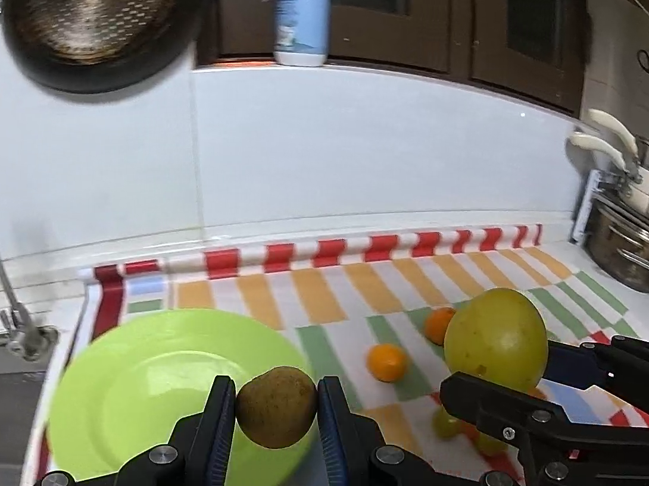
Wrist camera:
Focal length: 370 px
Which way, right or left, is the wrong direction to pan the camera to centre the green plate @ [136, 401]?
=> right
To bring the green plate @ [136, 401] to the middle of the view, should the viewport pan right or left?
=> left
